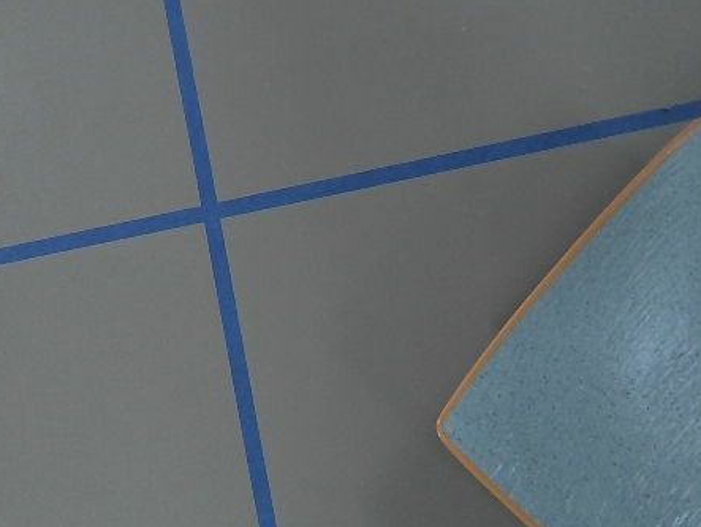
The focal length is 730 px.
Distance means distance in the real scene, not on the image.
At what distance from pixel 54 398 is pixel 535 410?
27.7cm

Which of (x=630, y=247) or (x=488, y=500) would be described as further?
(x=488, y=500)

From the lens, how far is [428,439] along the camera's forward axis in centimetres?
42.1

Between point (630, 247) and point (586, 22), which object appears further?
point (586, 22)

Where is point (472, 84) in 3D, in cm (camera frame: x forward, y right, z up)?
(43.7, 7.1, 10.5)

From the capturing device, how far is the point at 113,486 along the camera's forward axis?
0.426 metres

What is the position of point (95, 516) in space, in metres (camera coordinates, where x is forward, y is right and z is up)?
(0.425, -0.151, -0.150)

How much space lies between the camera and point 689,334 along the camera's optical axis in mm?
365

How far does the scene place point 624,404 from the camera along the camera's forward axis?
362 mm

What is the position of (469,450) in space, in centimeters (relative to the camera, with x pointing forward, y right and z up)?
(35.3, 5.7, -8.9)

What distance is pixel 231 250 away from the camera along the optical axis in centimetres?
43.5

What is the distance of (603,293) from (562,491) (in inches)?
3.86

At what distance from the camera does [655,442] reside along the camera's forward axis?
1.185 feet

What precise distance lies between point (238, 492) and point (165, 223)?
0.165 m

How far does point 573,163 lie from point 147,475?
1.007 ft

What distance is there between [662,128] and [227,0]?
0.266m

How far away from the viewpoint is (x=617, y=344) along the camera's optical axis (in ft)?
1.193

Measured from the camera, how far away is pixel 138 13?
1.476 feet

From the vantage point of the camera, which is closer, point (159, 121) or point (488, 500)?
point (488, 500)

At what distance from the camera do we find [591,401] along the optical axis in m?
0.365

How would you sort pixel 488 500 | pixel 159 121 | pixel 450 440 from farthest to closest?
pixel 159 121, pixel 488 500, pixel 450 440

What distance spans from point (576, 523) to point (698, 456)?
2.62 inches

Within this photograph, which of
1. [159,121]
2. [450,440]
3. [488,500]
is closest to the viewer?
[450,440]
